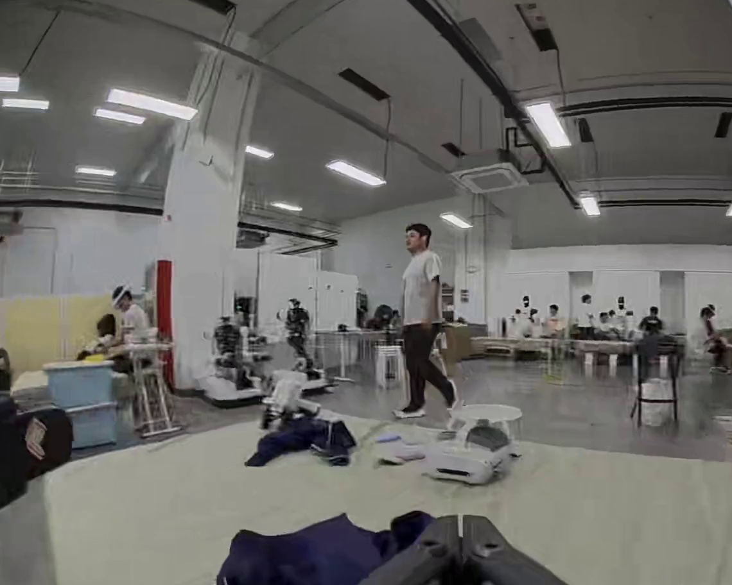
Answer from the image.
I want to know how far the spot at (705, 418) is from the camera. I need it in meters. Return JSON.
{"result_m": 2.161}

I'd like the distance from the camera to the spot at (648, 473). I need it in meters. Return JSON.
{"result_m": 0.596}

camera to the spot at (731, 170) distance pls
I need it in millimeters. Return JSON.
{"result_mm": 5047}

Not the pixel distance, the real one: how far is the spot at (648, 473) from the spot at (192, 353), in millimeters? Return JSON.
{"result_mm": 4707}

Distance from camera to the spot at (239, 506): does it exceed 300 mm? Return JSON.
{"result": true}

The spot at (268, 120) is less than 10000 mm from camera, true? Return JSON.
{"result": true}

